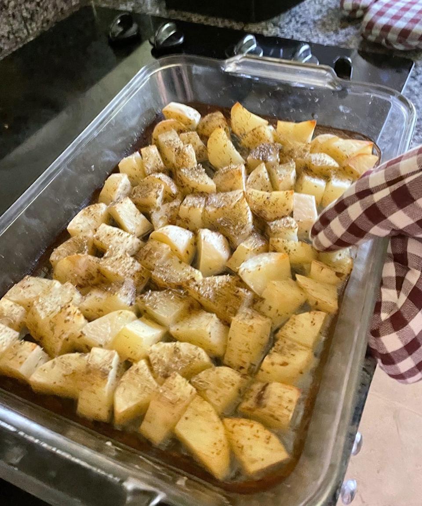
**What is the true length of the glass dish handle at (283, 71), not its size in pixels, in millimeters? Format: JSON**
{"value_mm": 107}

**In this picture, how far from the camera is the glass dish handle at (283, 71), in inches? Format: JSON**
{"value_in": 25.2}

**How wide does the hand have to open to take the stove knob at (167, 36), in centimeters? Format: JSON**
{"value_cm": 3.4}

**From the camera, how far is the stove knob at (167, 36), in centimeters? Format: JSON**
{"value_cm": 71.2}

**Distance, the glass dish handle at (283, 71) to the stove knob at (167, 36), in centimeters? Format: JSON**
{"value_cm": 14.2}

